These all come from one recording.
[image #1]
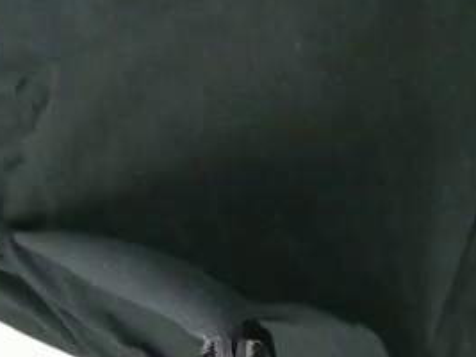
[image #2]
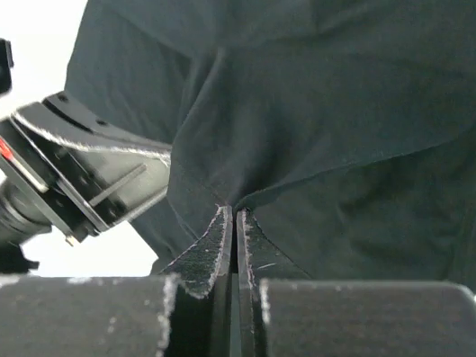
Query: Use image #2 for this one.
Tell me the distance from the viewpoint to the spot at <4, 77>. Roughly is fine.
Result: I'd say 26 cm.
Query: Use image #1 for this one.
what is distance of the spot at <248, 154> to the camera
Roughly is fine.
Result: Close to 30 cm.
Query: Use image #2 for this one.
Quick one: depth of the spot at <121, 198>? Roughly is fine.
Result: That's 26 cm.
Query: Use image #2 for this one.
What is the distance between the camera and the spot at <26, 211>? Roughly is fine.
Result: 27 cm, roughly.
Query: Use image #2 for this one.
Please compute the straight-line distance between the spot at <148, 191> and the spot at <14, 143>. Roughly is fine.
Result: Straight line: 10 cm.
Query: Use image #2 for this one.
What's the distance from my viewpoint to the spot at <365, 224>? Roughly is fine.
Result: Its depth is about 29 cm.
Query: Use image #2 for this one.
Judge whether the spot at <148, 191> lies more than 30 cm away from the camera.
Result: No
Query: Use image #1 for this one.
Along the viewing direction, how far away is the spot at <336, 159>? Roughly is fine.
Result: 28 cm or so.
